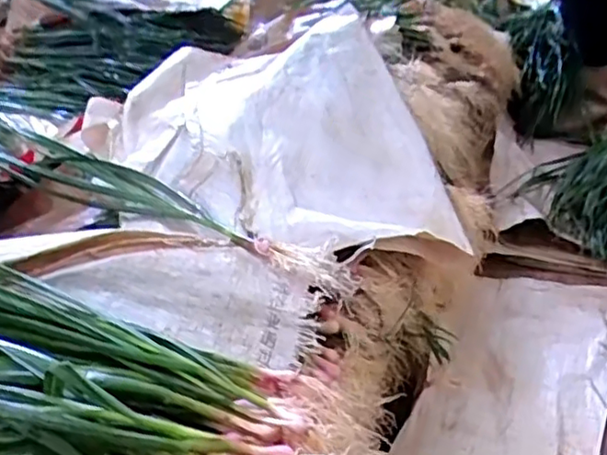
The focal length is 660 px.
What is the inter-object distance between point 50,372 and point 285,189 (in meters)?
0.375

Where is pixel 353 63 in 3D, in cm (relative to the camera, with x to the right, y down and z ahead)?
(7.2, -23.5, 95.2)

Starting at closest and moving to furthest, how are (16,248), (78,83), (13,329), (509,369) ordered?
(13,329) → (16,248) → (509,369) → (78,83)

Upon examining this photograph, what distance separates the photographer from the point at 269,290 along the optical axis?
64.2 cm

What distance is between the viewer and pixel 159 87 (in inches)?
38.35

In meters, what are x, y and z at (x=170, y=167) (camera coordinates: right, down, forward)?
(-0.161, -0.073, 0.800)

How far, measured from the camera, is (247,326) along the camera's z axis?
2.092ft

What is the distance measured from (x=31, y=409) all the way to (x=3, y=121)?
67.7cm

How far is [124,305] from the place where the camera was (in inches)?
26.04

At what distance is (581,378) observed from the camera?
36.16 inches

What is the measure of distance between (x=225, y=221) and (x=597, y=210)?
68.7 centimetres

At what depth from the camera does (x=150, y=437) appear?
0.446 metres

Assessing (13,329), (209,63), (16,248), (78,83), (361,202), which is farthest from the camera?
(78,83)

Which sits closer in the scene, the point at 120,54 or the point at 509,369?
the point at 509,369

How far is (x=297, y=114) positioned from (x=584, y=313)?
545 millimetres

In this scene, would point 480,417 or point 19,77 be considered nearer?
point 480,417

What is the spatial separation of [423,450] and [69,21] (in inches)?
47.12

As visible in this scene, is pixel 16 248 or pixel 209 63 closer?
pixel 16 248

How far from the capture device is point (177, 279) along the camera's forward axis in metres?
0.661

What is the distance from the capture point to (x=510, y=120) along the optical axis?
1394 millimetres

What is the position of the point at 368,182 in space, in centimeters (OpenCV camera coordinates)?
(8.0, -5.6, 82.0)

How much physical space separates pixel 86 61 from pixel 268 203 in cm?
79.5

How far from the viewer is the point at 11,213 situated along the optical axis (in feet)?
3.089
